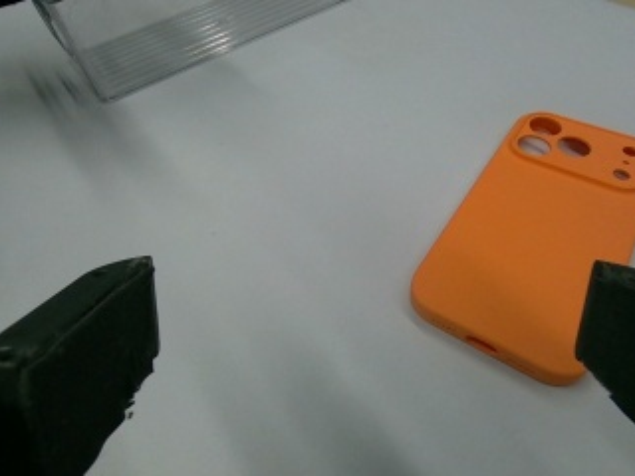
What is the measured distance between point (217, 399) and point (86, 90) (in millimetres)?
283

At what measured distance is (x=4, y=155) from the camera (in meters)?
0.294

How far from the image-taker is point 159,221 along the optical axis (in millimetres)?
240

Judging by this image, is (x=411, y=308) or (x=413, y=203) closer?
(x=411, y=308)

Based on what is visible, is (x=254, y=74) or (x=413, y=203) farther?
(x=254, y=74)

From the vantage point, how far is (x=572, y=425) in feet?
0.500

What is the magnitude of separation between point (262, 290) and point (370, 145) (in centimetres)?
11.4

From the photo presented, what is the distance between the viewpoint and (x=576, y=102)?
0.877 ft

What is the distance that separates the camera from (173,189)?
0.837ft

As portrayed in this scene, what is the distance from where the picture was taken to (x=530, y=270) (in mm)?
184

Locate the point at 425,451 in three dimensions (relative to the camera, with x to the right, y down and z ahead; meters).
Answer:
(0.039, 0.076, 0.153)

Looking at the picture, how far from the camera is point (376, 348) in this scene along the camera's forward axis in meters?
0.179

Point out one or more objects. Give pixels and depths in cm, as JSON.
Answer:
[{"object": "case", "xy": [538, 246], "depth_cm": 19.0}]

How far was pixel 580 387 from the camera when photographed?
0.525 ft

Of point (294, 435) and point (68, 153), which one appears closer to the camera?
point (294, 435)

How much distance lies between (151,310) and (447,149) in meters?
0.211

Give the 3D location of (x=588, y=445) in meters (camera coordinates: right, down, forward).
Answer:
(0.095, 0.072, 0.148)

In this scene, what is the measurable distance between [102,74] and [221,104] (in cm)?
11.8
